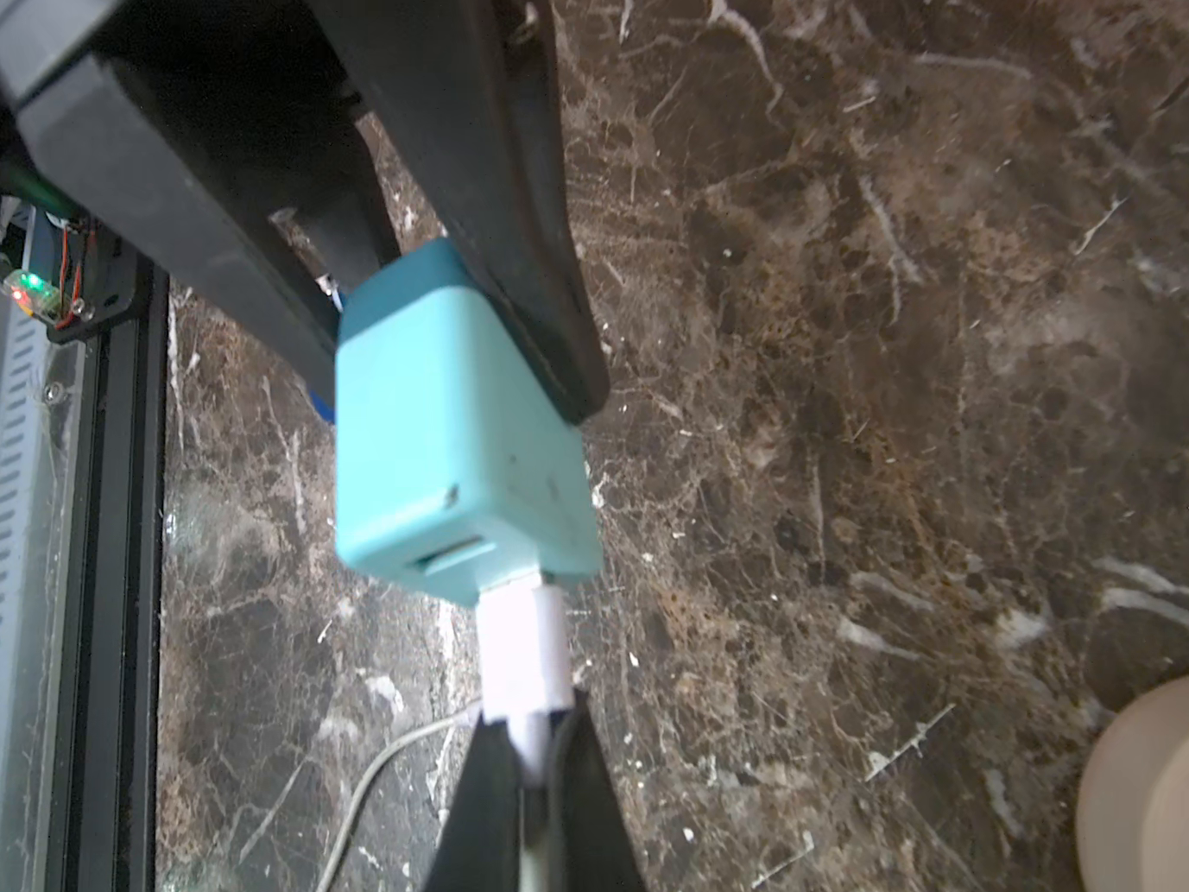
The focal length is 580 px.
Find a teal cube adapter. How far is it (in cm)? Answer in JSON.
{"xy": [461, 456], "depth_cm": 6.9}
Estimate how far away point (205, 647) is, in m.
0.269
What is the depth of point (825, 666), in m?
0.192
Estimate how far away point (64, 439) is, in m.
0.333
